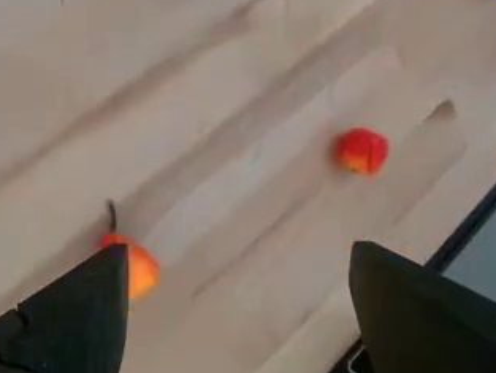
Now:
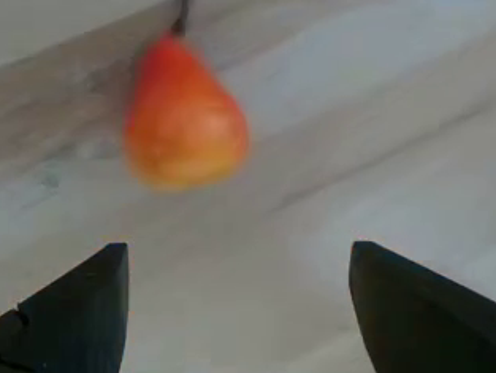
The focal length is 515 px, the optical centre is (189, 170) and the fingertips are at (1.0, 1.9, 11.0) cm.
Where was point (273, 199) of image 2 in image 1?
[189, 293]
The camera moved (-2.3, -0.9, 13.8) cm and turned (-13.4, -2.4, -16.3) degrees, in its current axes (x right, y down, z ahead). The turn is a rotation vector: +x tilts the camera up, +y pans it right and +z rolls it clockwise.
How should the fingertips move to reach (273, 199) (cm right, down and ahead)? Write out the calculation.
Match in image 1: (189, 293)
Lens distortion: small
Without the rotation = (189, 293) rotated by (13.4, 2.4, 16.3) degrees = (193, 170)
Disparity in x = 193 − 273 = -80 px
Pixels from centre = 193 − 189 = 4 px
Depth = (focal length × move right − pixels from centre × move ahead) / disparity = (515 × (-2.3) − 4 × 13.8) / (-80) = (-1184.5 − 55.2) / (-80) = -1239.7 / (-80) = 15.5 cm
Right of the camera = (x − centre x) × depth / focal length = (273 − 189) × 15.5 / 515 = 2.5 cm
Down from the camera = (y − centre y) × depth / focal length = (199 − 170) × 15.5 / 515 = 0.9 cm
Offset = (right, down, depth) − fingertips = (2.5, 0.9, 15.5) − (1.0, 1.9, 11.0) = (1.5, -1.0, 4.5) cm
Between the fingers? no
